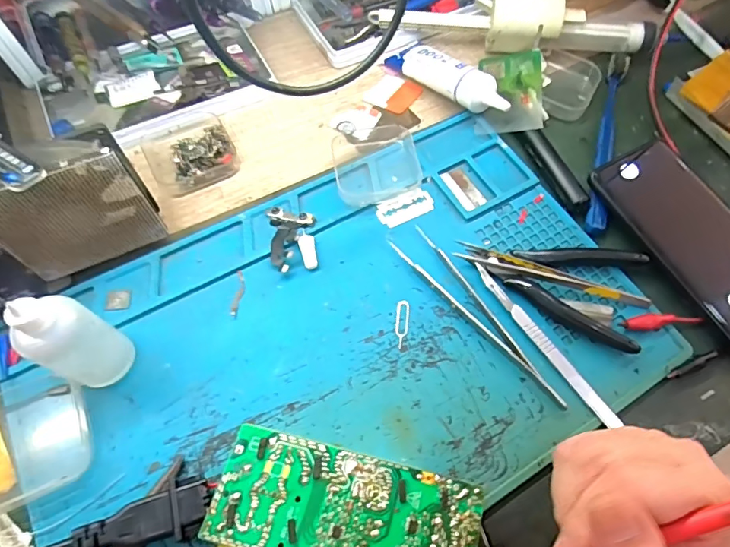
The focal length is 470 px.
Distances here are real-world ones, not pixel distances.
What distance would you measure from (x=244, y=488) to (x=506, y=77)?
358 millimetres

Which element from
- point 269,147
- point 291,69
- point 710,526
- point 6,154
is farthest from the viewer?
point 291,69

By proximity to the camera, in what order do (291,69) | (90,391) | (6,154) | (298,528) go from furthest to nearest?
(291,69) > (90,391) > (6,154) > (298,528)

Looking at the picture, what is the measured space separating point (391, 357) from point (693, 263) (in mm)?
213

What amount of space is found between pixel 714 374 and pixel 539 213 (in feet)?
0.508

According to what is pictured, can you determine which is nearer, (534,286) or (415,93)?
(534,286)

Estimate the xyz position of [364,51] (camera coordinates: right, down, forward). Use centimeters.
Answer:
(0.1, -20.3, 43.3)

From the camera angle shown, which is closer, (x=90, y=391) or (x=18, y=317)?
(x=18, y=317)

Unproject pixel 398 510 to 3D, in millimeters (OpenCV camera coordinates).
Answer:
(17, 119, 237)

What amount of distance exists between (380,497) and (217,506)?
82 mm

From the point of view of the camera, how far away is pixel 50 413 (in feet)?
0.960

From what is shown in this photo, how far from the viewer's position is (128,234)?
0.327 metres

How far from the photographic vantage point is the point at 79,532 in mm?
237

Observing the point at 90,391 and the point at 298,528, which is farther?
the point at 90,391

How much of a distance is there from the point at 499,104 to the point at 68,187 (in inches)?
11.50

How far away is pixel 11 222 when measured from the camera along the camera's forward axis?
0.279 m

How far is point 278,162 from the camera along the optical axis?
0.383 m

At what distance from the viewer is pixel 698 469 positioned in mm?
186

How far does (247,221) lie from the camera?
348 millimetres

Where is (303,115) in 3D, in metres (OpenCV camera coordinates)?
(-0.051, -0.134, 0.406)

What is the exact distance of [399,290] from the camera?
320 millimetres

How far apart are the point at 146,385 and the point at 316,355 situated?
0.103 metres

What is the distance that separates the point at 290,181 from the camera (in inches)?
14.66
